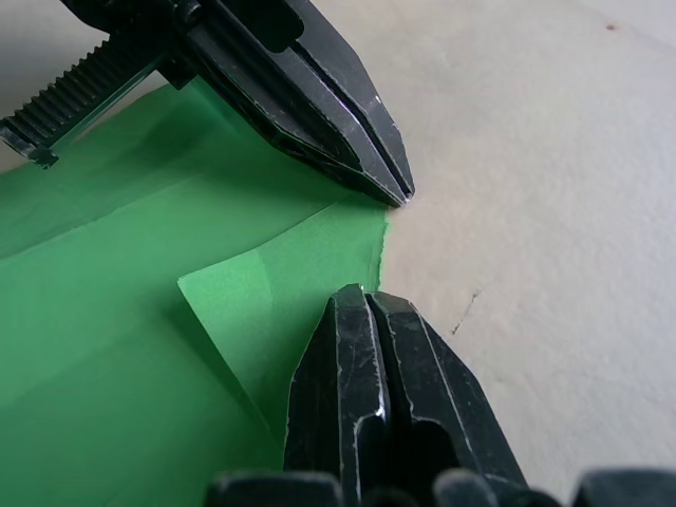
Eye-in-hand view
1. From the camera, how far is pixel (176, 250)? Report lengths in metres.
Roughly 0.11 metres.
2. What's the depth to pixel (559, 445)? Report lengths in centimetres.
Roughly 9 centimetres.
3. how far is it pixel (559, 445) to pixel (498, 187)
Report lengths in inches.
Roughly 3 inches.
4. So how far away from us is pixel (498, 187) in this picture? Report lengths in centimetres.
Roughly 13 centimetres.
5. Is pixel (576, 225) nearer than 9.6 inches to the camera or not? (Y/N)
Y.
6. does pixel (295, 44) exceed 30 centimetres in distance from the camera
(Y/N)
N.
